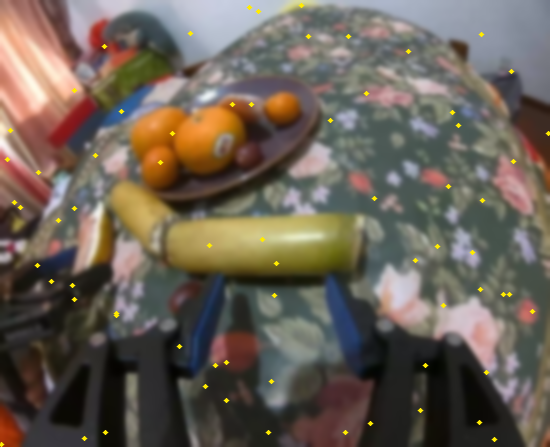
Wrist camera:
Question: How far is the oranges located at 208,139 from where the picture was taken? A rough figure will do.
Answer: 17 centimetres

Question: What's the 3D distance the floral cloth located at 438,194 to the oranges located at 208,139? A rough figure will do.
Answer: 17 centimetres

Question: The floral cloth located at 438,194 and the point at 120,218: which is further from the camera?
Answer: the point at 120,218

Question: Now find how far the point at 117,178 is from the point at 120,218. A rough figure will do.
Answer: 10 centimetres

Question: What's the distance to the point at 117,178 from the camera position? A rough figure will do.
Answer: 25 centimetres

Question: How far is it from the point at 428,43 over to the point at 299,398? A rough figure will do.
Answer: 55 centimetres

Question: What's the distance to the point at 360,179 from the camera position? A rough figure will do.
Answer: 16 centimetres

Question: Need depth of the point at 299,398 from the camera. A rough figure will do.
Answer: 10 centimetres

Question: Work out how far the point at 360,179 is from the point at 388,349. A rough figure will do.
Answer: 13 centimetres

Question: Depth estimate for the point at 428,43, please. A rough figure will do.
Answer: 30 centimetres

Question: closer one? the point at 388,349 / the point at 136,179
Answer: the point at 388,349

